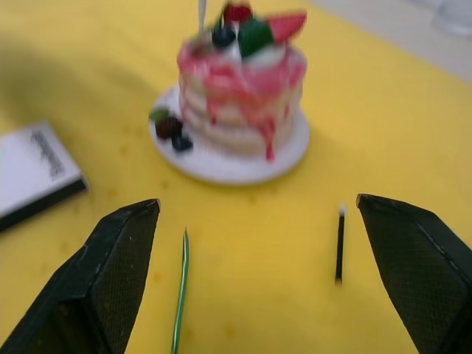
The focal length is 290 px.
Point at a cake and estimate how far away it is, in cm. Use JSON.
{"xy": [243, 71], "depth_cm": 16.4}
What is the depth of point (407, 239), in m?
0.075
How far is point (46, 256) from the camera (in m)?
0.158
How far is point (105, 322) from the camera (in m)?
0.061
